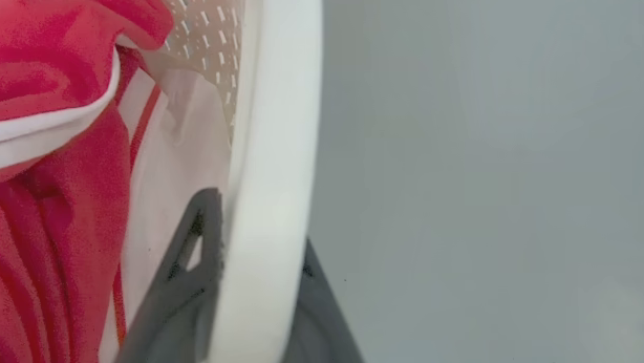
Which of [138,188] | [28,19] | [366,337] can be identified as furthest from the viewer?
[366,337]

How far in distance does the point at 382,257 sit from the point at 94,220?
0.12 metres

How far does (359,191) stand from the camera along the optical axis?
23.0cm

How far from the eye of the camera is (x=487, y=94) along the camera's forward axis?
0.24 metres

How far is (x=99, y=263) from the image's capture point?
0.522 ft

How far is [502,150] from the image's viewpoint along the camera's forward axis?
23.8 cm

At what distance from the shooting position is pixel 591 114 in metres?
0.24

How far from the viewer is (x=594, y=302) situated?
23.1cm

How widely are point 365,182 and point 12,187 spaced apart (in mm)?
143

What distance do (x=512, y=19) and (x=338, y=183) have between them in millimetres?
110

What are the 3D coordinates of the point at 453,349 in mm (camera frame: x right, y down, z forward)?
(50, 66, 226)

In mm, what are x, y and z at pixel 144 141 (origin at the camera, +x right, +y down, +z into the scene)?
(-61, -13, 173)

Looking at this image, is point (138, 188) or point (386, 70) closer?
point (138, 188)

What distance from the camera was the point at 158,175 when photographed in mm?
177

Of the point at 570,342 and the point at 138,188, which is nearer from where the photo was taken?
the point at 138,188

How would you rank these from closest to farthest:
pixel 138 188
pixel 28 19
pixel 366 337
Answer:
pixel 28 19, pixel 138 188, pixel 366 337

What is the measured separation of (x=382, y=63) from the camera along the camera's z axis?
239mm

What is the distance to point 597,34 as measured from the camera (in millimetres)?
247

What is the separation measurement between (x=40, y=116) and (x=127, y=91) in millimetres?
46

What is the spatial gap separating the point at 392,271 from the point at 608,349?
8.5cm

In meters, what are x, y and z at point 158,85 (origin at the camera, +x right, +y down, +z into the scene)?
(-0.059, -0.034, 0.181)

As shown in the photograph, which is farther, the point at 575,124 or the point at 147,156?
the point at 575,124

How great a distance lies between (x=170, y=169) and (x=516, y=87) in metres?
0.16
